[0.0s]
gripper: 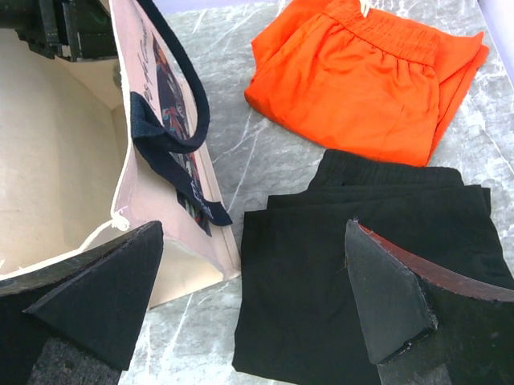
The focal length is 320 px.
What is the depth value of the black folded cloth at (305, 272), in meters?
0.369 metres

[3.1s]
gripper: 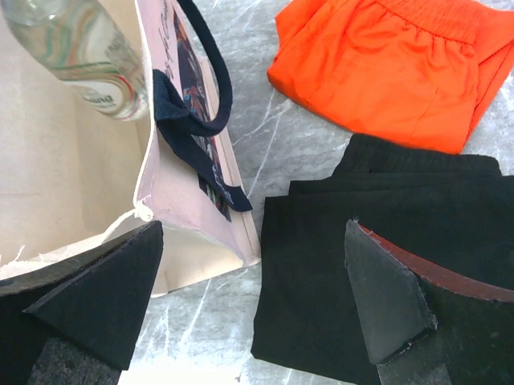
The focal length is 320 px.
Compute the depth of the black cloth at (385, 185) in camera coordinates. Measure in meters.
0.359 metres

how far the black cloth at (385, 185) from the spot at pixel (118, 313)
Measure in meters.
0.318 metres

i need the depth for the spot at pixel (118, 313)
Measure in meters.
0.108 metres

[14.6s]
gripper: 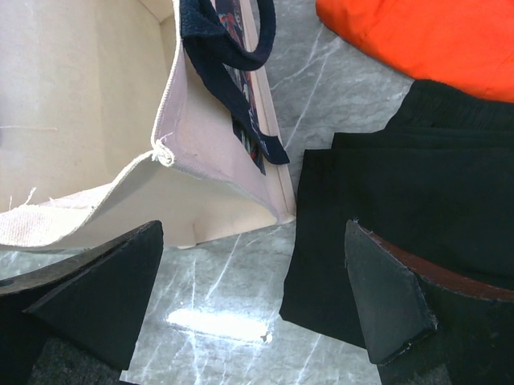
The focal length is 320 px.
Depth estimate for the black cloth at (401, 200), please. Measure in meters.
0.311 metres

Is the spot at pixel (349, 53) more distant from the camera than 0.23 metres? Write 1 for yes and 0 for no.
1

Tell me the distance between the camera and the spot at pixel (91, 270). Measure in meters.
0.093 metres

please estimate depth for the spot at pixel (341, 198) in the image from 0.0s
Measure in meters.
0.378 metres

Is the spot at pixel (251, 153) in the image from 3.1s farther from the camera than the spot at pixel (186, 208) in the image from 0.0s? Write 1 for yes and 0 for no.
1

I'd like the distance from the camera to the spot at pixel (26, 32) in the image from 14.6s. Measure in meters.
0.221 metres

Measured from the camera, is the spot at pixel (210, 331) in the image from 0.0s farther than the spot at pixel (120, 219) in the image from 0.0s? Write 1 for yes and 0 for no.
1

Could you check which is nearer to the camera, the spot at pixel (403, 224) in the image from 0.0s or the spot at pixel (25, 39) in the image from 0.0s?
The spot at pixel (25, 39) in the image from 0.0s

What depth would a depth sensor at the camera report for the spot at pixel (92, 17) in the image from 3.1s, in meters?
0.226 metres

